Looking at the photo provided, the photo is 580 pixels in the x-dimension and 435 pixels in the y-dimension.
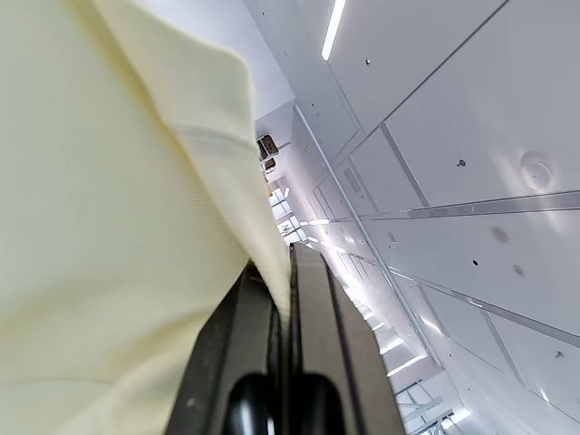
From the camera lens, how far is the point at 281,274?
0.228ft

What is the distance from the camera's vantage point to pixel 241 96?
0.273ft

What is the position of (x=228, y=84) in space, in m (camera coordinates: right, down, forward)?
(-0.018, -0.043, 0.080)

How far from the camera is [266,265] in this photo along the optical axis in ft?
0.231

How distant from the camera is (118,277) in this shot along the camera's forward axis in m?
0.102

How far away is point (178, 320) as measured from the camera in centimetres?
10.0

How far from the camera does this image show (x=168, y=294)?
0.327 ft

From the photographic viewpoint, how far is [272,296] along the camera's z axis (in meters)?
0.067

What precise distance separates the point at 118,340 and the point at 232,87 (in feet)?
0.325

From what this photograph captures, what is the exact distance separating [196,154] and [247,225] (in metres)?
0.024

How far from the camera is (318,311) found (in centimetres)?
6.2

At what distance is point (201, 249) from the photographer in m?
0.090

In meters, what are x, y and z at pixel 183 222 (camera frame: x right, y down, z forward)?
(-0.034, -0.003, 0.088)

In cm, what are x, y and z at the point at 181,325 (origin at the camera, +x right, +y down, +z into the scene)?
(-3.9, 3.4, 10.0)
